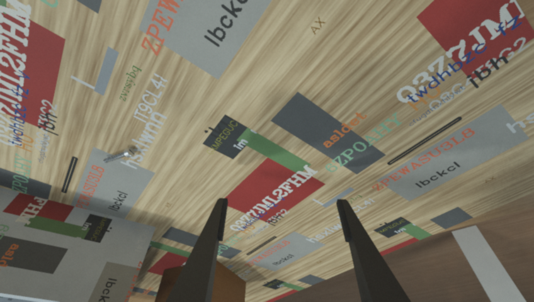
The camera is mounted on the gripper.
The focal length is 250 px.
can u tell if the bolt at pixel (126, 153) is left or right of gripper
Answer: From what I can see, left.
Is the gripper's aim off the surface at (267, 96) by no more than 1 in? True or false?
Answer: false
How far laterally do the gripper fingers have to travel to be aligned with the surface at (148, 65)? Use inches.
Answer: Roughly 2.5 in left.
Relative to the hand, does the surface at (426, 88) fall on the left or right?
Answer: Right for the surface at (426, 88).
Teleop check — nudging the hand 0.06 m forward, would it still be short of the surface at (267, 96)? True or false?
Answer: false
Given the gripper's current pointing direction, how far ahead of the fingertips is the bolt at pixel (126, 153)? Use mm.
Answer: The bolt at pixel (126, 153) is 19 mm ahead.
